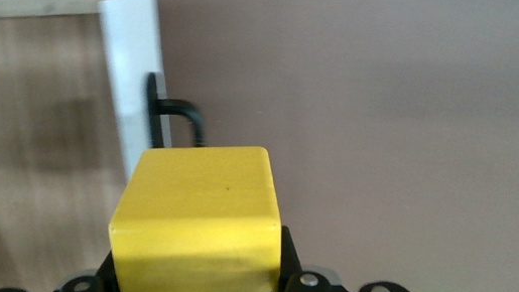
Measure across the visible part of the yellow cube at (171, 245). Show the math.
Physical span ≈ 5.3 cm
Edges: (111, 245), (279, 245)
Span in the image = 279 − 111 = 168 px
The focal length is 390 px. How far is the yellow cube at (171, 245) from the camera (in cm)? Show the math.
Distance from the camera = focal length × physical span / span in the image = 390 × 5.3 / 168 = 12.3 cm
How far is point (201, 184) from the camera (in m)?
0.140
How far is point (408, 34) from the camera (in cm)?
37.7
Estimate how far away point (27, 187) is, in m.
0.314
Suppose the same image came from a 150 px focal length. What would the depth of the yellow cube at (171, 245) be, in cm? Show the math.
Distance from the camera = focal length × physical span / span in the image = 150 × 5.3 / 168 = 4.7 cm
